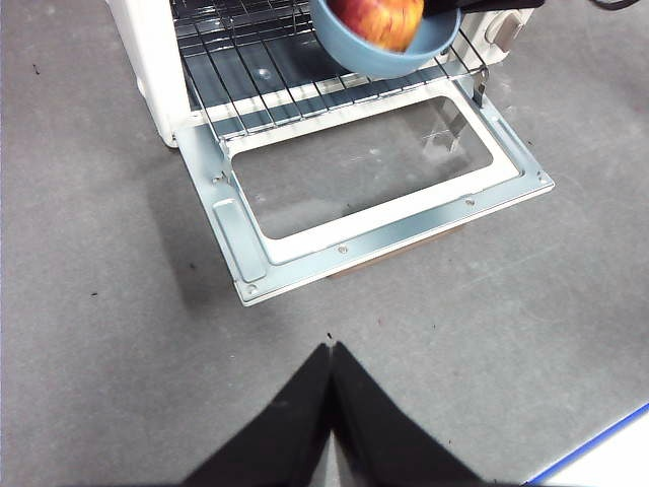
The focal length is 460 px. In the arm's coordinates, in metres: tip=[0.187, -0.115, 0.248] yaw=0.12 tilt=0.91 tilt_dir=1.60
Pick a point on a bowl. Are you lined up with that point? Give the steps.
Bowl: pixel (371, 57)
Spot straight below the gripper: (297, 462)
Gap right in the image ≈ 0.040 m
Gap up in the image ≈ 0.257 m
Image right, in the arm's axes = (cos(yaw), sin(yaw)) = (cos(0.12), sin(0.12)) = (0.993, 0.120)
Image up, in the arm's axes = (-sin(yaw), cos(yaw)) = (-0.120, 0.993)
Move = gap right · image right + gap up · image up = 0.040 · (0.993, 0.120) + 0.257 · (-0.120, 0.993) = (0.009, 0.260) m
Goal = tip + move = (0.187, -0.115) + (0.009, 0.260) = (0.196, 0.145) m
Length of the move = √(0.009² + 0.260²) = 0.260 m
Lined up (within 0.02 m)? 0.260 ≥ 0.02, so no
